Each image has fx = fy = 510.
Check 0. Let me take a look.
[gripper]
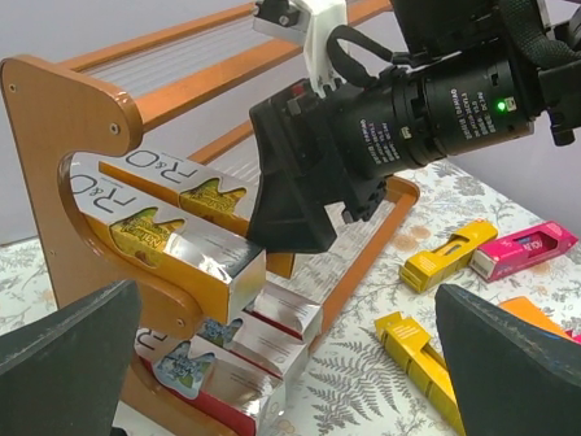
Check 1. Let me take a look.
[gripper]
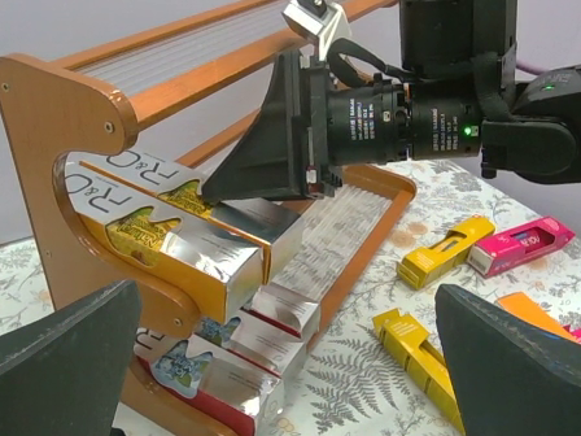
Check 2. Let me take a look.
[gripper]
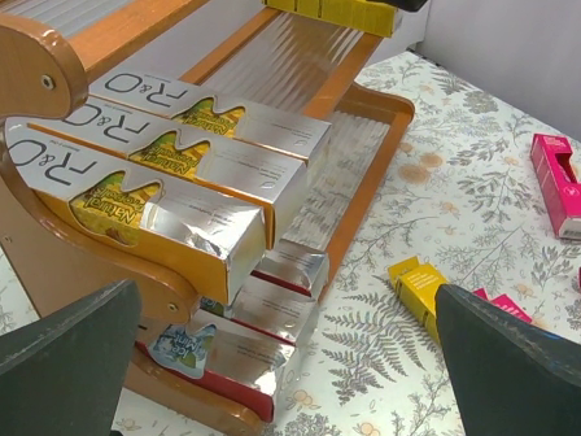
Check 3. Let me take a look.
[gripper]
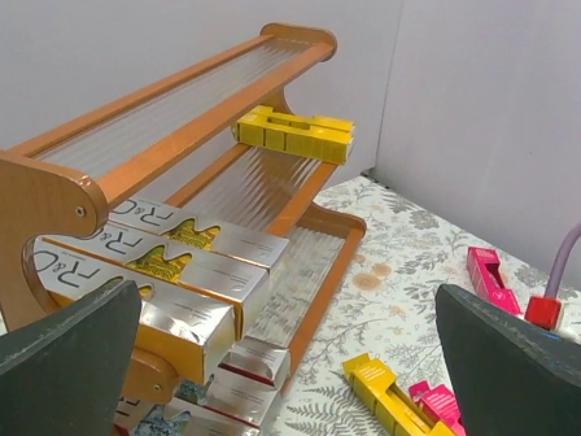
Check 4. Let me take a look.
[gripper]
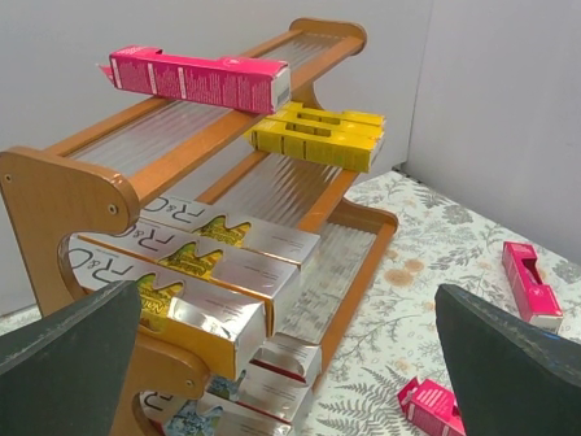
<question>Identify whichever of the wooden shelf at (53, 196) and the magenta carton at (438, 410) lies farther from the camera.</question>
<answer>The magenta carton</answer>
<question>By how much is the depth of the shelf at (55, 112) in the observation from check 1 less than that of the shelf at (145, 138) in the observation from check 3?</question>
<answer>8.1 centimetres</answer>
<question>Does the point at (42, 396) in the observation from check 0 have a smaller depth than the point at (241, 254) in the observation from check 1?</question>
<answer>Yes</answer>
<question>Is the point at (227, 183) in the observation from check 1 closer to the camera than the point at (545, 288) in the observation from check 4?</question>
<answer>Yes</answer>
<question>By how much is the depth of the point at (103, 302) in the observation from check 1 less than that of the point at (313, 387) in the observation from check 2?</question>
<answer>30.3 centimetres</answer>
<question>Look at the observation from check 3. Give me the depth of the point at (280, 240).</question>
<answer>~44.6 centimetres</answer>
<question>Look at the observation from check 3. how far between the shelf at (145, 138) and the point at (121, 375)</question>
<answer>~27.6 centimetres</answer>
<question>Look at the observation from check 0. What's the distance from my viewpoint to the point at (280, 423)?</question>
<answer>~46.3 centimetres</answer>
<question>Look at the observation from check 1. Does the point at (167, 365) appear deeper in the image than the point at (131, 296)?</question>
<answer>Yes</answer>
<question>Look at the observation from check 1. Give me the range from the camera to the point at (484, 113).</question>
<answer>~32.1 centimetres</answer>
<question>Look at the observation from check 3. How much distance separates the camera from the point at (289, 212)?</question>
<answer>~56.5 centimetres</answer>
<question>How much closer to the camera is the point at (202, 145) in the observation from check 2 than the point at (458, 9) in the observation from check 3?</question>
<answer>47.6 centimetres</answer>
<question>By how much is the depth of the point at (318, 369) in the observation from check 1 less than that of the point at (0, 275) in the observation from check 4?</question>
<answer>10.9 centimetres</answer>
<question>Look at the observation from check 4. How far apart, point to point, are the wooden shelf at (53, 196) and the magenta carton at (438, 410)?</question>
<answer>~39.4 centimetres</answer>
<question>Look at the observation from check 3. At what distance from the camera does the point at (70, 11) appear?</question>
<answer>~55.2 centimetres</answer>
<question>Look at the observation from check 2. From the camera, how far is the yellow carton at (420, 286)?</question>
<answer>~46.7 centimetres</answer>
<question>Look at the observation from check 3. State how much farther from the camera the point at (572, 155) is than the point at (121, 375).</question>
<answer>~60.1 centimetres</answer>
